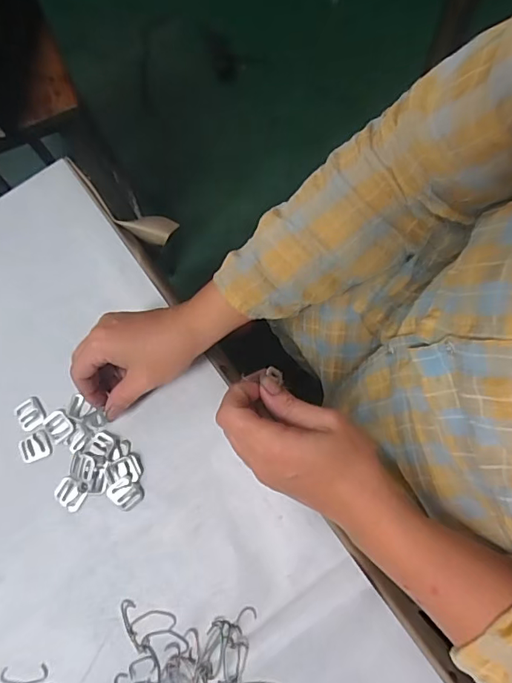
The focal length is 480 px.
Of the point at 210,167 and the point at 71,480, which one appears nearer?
the point at 71,480

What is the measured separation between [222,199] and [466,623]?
125.4 cm

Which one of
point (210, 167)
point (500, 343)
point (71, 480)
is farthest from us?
point (210, 167)

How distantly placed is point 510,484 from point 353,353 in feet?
0.914

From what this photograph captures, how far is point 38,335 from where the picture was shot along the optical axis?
453mm

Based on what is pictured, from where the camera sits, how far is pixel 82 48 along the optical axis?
1415 mm

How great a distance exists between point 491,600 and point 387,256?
239mm

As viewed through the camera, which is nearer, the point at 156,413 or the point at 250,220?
the point at 156,413

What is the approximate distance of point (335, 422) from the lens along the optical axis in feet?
0.998

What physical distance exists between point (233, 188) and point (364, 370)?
1.052 m

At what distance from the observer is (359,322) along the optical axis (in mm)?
528

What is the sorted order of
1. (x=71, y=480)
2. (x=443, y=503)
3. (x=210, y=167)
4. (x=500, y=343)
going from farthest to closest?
1. (x=210, y=167)
2. (x=71, y=480)
3. (x=443, y=503)
4. (x=500, y=343)

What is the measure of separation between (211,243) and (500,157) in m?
1.131

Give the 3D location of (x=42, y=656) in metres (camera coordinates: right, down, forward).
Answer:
(-0.172, 0.254, 0.392)

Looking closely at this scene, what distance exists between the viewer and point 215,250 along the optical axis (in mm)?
1341

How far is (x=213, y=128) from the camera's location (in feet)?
4.489

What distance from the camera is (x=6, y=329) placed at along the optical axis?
1.494 feet

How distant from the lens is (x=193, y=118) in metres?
1.354

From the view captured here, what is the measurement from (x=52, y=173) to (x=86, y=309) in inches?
5.96

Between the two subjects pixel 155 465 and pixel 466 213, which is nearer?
pixel 466 213

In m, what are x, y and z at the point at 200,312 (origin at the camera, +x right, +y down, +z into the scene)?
(-0.043, -0.022, 0.369)

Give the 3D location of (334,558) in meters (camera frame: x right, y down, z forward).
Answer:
(0.064, 0.177, 0.391)

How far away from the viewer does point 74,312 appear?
0.458m
